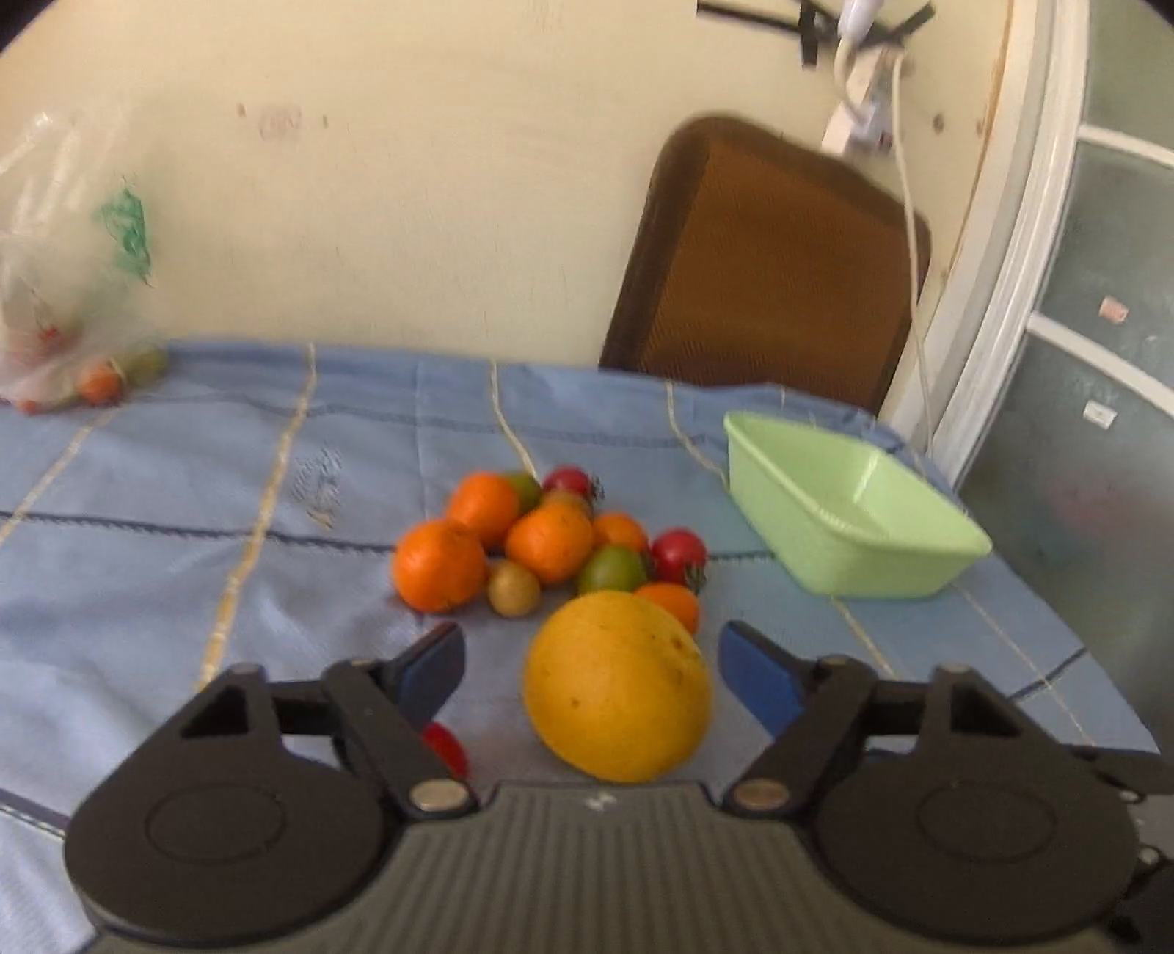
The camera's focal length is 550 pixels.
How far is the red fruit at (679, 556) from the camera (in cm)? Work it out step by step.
Real span ≈ 2.8 cm
Opposite edges: (651, 548), (705, 564)
Span in the image = √((705 - 651)² + (564 - 548)²) = 56 px
Distance = focal length · real span / span in the image = 550 · 2.8 / 56 = 27.5 cm
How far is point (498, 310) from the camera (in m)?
0.450
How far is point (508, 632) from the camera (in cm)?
21.8
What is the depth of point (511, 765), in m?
0.164
